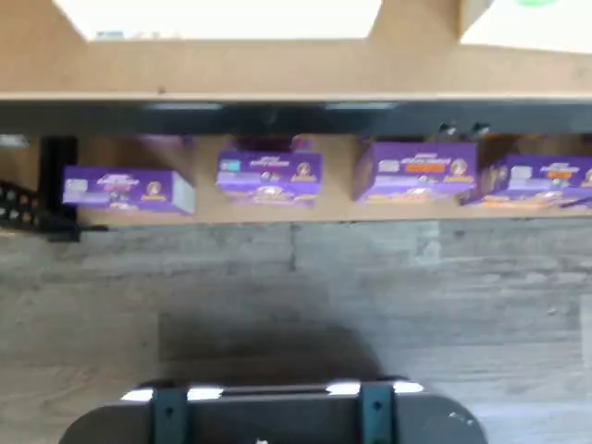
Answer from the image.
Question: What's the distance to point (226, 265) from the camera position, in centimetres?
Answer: About 100.4 cm from the camera.

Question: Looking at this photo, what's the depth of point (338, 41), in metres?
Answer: That's 0.289 m.

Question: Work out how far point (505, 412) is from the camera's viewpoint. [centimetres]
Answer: Somewhere near 99.9 cm.

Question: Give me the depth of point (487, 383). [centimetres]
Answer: Close to 100.2 cm.

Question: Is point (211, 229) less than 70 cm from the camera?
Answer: No

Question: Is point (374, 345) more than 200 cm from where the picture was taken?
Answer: No

